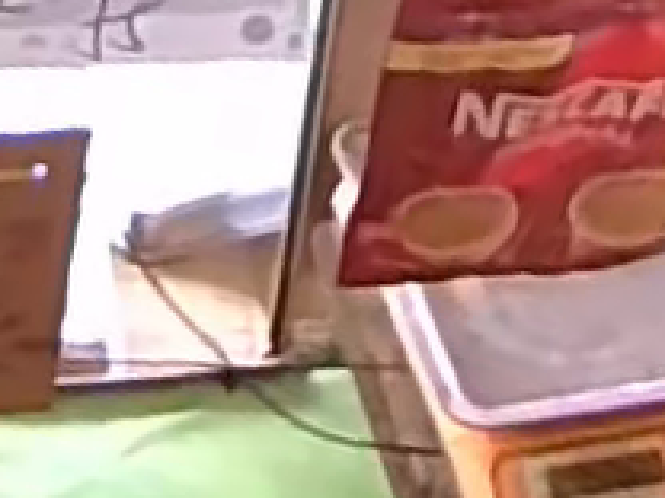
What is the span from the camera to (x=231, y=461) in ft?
4.487

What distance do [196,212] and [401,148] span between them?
106.7cm

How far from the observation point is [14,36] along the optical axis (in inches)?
21.46

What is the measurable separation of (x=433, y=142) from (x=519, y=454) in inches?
19.26

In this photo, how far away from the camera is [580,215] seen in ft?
2.173

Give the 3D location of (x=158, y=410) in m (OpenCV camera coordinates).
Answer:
(-0.134, 0.125, 1.409)

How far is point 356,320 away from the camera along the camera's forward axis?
4.064ft

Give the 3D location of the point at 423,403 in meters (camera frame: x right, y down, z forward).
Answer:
(0.056, 0.097, 1.170)

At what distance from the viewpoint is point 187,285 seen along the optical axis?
5.446 ft

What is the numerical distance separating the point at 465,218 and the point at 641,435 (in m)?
0.476

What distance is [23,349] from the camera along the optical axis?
95.6cm

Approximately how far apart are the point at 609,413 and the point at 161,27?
1.894 ft

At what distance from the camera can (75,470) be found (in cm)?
136.8

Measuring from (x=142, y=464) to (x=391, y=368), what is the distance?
10.13 inches

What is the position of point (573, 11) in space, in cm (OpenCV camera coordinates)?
(7.4, -7.4, 58.0)

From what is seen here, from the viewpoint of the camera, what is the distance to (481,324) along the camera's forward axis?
121.7 centimetres

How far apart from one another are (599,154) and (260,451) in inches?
30.22

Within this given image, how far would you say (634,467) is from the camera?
1.094 m
